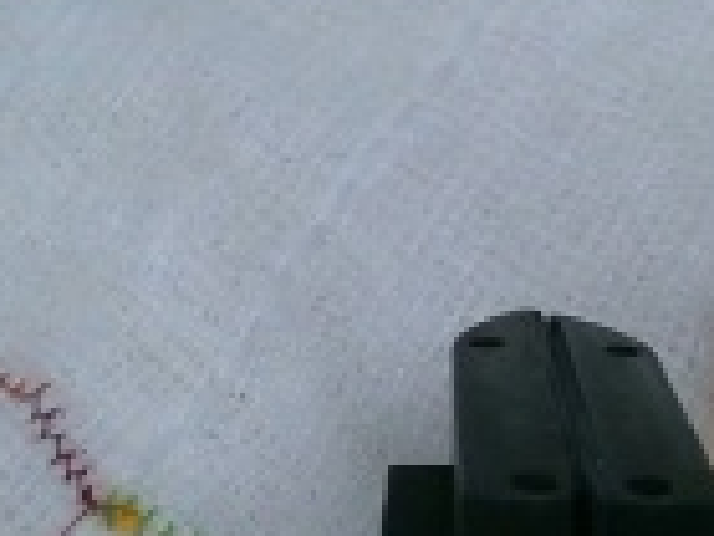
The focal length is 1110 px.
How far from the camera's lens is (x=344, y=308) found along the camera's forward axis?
0.381ft

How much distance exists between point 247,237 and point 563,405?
49 mm

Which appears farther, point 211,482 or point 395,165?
point 395,165

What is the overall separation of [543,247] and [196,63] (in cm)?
5.0

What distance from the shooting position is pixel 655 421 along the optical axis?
0.265 feet

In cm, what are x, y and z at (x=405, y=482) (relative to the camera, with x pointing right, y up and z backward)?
(0.4, -1.7, -8.5)

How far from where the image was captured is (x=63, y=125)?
0.13 metres

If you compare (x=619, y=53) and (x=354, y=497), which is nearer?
(x=354, y=497)

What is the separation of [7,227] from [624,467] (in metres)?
0.08

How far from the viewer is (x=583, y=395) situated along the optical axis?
8.4 centimetres

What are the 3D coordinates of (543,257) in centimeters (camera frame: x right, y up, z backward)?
(2.0, 0.1, -11.7)

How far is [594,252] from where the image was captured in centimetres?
11.6

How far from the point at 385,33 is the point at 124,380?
0.06 meters

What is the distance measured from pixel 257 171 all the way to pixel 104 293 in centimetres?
2.2

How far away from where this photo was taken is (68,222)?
12.6 cm

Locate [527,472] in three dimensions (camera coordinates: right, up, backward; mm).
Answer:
(12, -14, -76)

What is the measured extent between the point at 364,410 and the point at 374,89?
4.4 centimetres

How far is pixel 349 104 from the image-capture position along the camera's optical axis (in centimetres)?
13.3

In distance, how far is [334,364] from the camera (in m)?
0.11

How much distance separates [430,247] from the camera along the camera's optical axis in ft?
0.39
